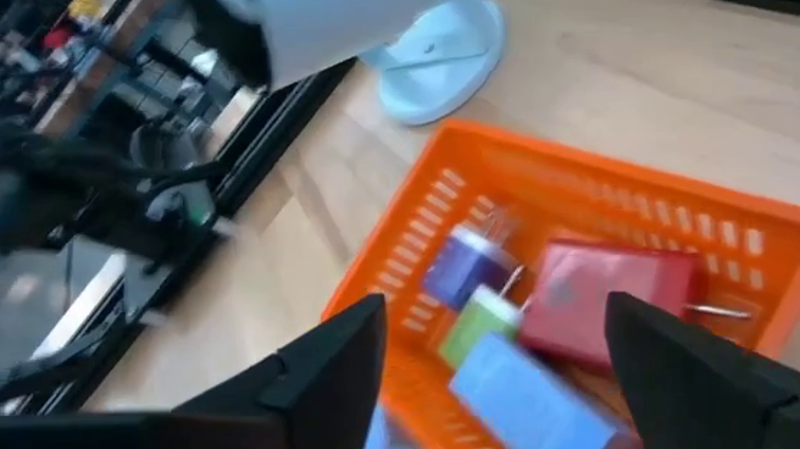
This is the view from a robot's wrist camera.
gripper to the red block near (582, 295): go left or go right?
right
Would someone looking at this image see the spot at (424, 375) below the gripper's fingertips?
yes
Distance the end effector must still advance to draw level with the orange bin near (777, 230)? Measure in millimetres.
21 mm
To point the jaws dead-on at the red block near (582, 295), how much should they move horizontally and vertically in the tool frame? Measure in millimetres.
right: 35 mm, then down: 26 mm
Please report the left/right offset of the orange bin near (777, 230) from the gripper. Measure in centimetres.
right: 7.5 cm
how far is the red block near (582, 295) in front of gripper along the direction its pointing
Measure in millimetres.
58 mm
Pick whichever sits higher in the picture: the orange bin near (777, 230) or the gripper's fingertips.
the orange bin near (777, 230)
